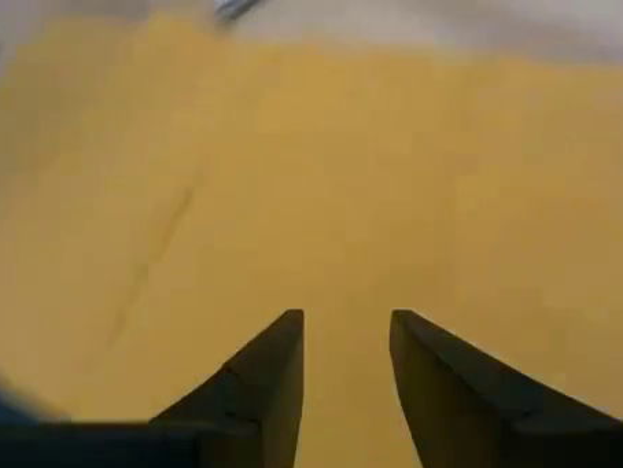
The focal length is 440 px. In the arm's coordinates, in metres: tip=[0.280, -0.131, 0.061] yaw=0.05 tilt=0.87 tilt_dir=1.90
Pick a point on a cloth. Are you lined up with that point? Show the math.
Cloth: at (413, 179)
Spot straight below the gripper: (388, 375)
Offset right in the picture ≈ 0.018 m
Offset up in the picture ≈ 0.085 m
Picture right, in the arm's axes = (cos(yaw), sin(yaw)) = (cos(0.05), sin(0.05)) = (0.999, 0.050)
Picture up, in the arm's axes = (-sin(yaw), cos(yaw)) = (-0.050, 0.999)
Move = offset right · picture right + offset up · picture up = 0.018 · (0.999, 0.050) + 0.085 · (-0.050, 0.999) = (0.014, 0.086) m
New position = tip + move = (0.280, -0.131) + (0.014, 0.086) = (0.294, -0.045) m
Length of the move = √(0.014² + 0.086²) = 0.087 m
Lined up (within 0.02 m)? 0.087 ≥ 0.02, so no
